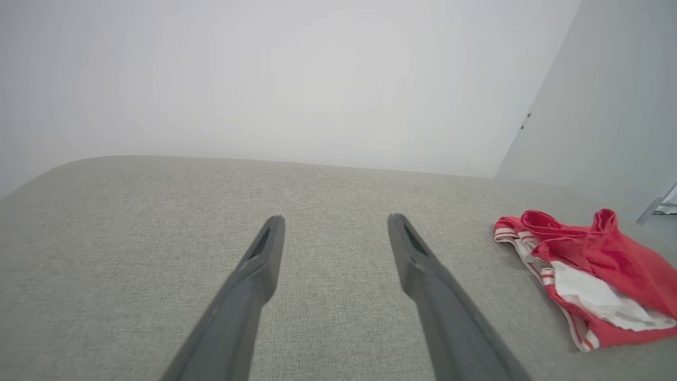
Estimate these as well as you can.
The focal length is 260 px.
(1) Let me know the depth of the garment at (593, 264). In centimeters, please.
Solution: About 27.5 centimeters from the camera.
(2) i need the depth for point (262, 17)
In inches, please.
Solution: It's roughly 19.7 inches from the lens.
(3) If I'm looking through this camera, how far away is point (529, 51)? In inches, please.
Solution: Looks like 25.8 inches.
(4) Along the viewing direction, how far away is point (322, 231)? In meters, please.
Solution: Close to 0.302 meters.
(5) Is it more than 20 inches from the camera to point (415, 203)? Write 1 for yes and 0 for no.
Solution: 0
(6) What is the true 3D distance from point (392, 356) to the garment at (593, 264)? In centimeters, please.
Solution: approx 25.7 centimeters
